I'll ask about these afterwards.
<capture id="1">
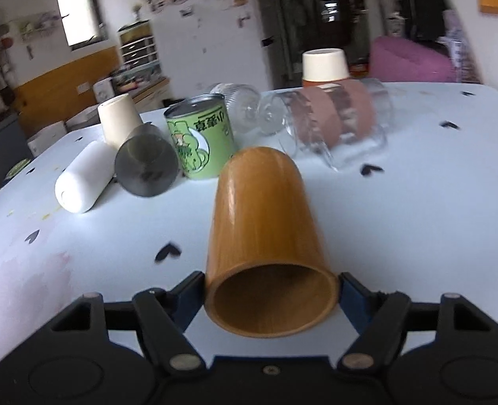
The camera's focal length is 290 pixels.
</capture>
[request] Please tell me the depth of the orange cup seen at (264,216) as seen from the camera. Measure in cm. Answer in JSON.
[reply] {"value_cm": 13.5}
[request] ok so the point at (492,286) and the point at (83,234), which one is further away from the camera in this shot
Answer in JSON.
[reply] {"value": "point at (83,234)"}
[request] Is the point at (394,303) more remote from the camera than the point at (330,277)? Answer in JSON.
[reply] {"value": false}
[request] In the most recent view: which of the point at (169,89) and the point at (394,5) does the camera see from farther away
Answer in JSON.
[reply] {"value": "point at (169,89)"}
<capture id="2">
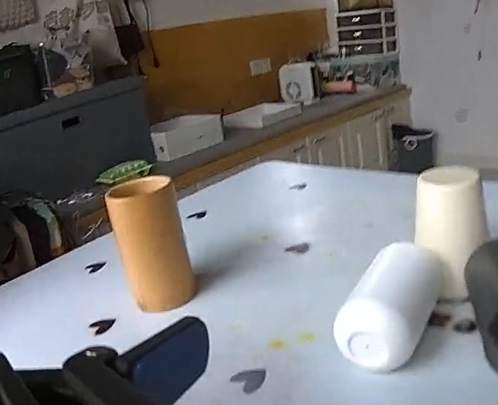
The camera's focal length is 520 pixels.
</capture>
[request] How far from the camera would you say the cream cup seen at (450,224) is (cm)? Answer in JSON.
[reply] {"value_cm": 38.2}
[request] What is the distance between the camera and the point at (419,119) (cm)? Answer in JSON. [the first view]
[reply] {"value_cm": 34.5}
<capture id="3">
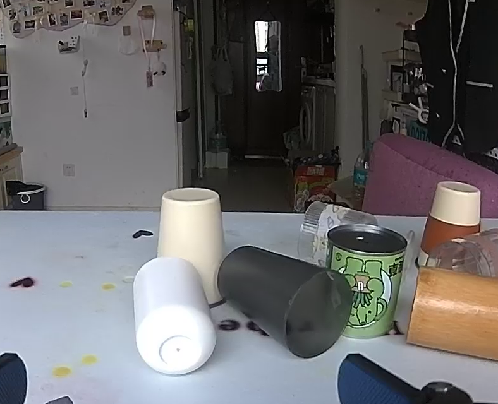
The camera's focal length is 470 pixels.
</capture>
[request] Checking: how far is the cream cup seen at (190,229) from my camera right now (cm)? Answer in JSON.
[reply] {"value_cm": 41.2}
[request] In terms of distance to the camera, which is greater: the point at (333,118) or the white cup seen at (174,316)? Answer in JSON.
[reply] {"value": "point at (333,118)"}
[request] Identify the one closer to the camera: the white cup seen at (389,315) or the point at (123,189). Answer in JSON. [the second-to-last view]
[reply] {"value": "white cup seen at (389,315)"}
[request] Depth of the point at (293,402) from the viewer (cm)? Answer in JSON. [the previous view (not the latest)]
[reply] {"value_cm": 32.8}
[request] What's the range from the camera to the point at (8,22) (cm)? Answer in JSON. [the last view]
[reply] {"value_cm": 250.6}
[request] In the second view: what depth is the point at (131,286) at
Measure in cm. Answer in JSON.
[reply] {"value_cm": 48.9}
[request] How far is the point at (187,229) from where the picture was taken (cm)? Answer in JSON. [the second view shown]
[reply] {"value_cm": 68.0}
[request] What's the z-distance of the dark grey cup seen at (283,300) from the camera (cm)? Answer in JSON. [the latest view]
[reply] {"value_cm": 33.6}
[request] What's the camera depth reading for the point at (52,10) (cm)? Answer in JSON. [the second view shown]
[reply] {"value_cm": 190.2}
